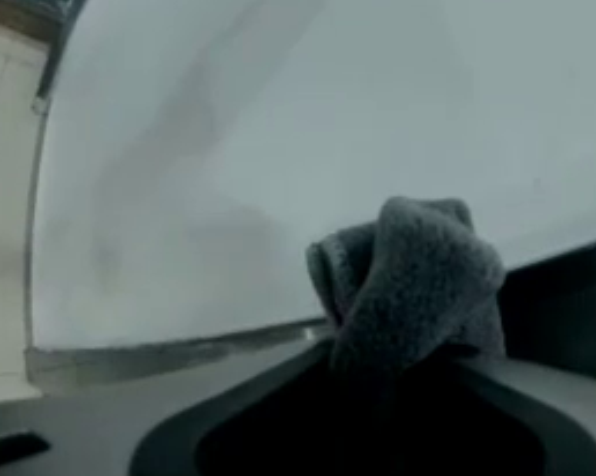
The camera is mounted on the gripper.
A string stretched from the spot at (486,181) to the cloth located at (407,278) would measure 9.3 cm.
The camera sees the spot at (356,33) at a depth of 20.8 cm.
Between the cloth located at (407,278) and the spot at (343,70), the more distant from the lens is the spot at (343,70).
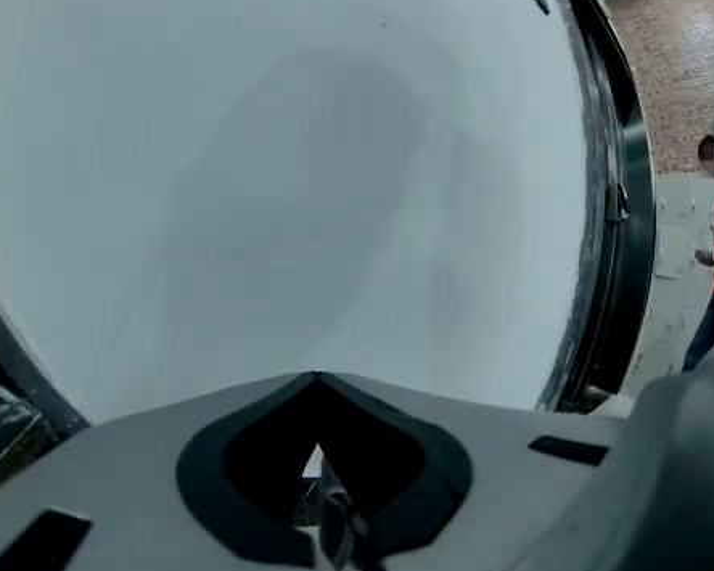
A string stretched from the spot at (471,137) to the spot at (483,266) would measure 18.1 cm.
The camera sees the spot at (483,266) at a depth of 33.8 cm.
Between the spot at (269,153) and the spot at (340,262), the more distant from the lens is the spot at (340,262).
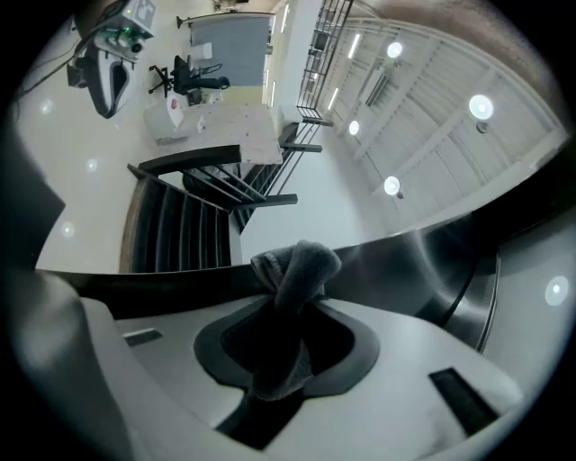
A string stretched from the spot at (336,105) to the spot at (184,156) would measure 666.3 cm.
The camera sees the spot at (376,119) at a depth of 328.9 cm.
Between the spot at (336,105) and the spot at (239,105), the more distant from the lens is the spot at (336,105).
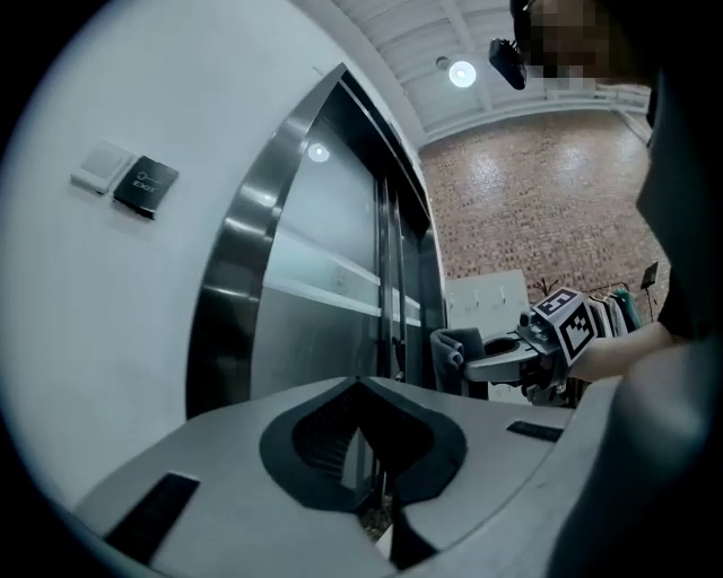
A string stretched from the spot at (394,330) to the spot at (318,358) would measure 55.3 cm.
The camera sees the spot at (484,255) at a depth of 180.1 cm.
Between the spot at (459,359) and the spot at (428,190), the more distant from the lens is the spot at (428,190).
